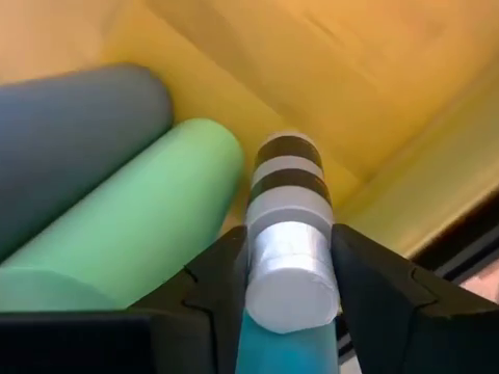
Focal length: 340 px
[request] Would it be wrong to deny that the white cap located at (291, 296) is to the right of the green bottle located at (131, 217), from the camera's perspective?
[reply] yes
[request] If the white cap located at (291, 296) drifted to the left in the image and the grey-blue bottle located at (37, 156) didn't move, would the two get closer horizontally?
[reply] yes
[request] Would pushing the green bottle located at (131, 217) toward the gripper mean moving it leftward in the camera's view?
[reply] no
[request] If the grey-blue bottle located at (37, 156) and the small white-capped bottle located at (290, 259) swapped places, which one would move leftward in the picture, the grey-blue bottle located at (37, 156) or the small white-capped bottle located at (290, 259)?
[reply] the small white-capped bottle
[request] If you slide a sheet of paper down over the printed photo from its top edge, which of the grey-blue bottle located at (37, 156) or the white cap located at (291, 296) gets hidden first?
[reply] the grey-blue bottle
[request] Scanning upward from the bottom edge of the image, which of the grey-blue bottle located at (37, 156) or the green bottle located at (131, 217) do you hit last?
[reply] the grey-blue bottle
